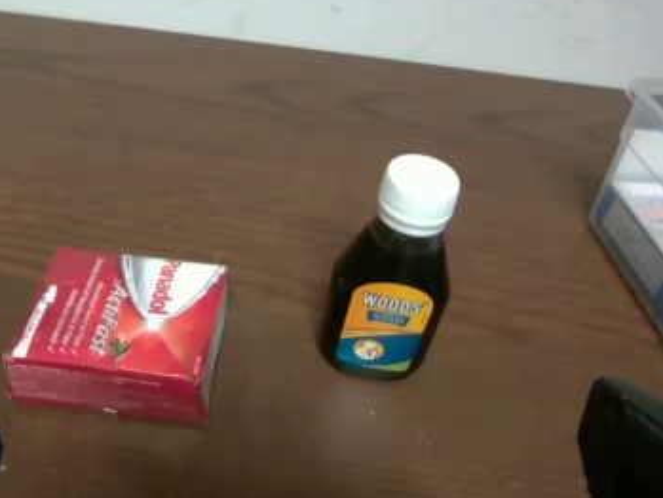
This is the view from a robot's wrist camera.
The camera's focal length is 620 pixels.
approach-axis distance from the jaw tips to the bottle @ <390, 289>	14.8 centimetres
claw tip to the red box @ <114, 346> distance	18.1 centimetres
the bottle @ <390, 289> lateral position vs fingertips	Right by 5.0 centimetres
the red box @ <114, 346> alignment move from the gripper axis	Left by 6.7 centimetres / down by 10.0 centimetres
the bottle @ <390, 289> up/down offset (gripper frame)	Down by 7.9 centimetres
